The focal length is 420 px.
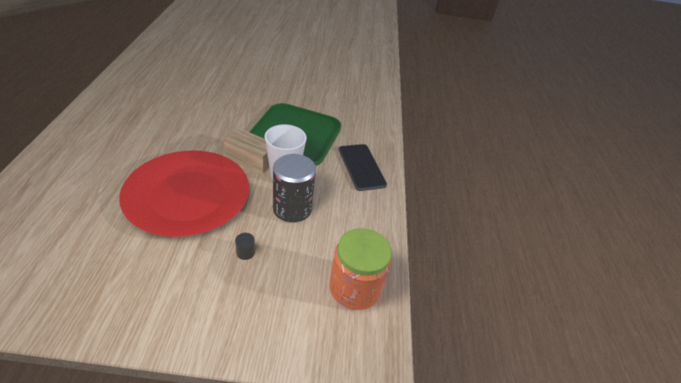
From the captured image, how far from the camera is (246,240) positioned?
69.5 cm

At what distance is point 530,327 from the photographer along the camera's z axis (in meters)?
1.490

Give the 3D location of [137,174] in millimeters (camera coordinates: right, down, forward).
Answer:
(-383, -32, 797)

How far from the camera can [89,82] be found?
2249 millimetres

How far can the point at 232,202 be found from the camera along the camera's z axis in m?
0.781

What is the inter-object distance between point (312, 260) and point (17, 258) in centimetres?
46.2

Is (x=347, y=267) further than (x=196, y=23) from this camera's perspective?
No

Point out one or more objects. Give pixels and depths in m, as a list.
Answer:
- plate (184, 193): 0.793 m
- jar (360, 268): 0.592 m
- block (247, 150): 0.840 m
- cylinder (244, 246): 0.685 m

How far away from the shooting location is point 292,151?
77.7 centimetres

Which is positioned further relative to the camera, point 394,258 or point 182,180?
point 182,180

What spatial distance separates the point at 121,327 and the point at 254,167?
0.382m

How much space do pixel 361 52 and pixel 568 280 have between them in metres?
1.194

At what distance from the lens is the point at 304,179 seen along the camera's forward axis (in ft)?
2.321

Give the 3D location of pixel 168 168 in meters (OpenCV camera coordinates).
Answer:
(-0.338, -0.045, 0.829)

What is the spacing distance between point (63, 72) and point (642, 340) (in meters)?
2.944

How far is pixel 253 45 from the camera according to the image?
126.0cm

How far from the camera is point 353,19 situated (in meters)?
1.487

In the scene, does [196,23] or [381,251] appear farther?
[196,23]
